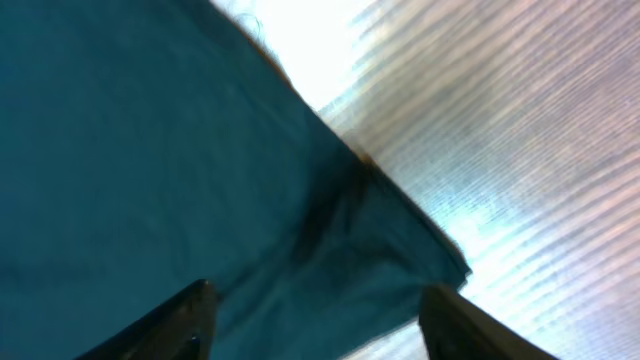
Along the gripper's forward direction, how far do the fingertips have left to the plain black soft fabric garment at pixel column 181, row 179? Roughly is fine. Don't use digits. -> Five inches
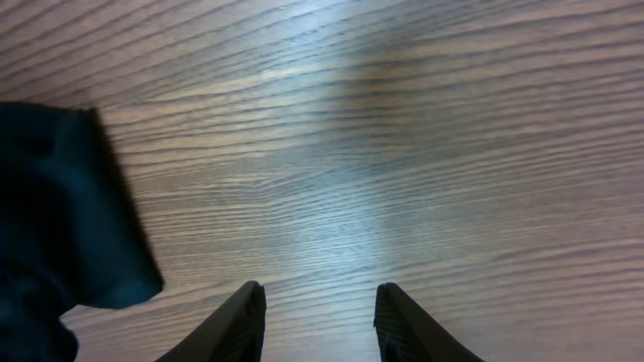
Along the gripper's forward direction, how far do the fingertips have left to the plain black soft fabric garment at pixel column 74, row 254? Roughly is fine. Don't use digits. -> Five inches
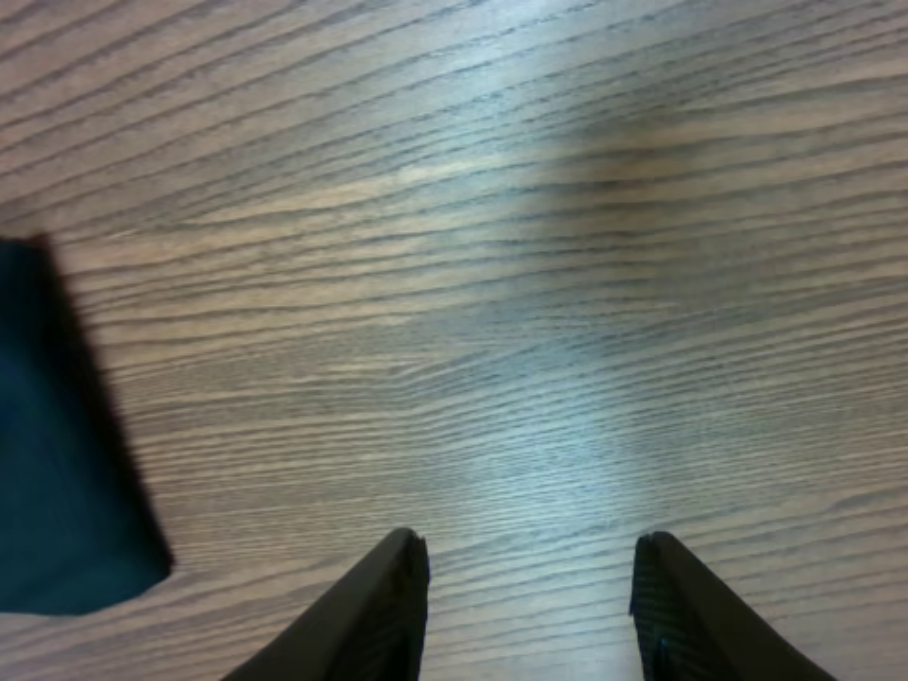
Along the gripper's forward direction, how far do the fingertips have left to the plain black soft fabric garment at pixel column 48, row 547? Roughly is fine. Don't use digits. -> Six inches
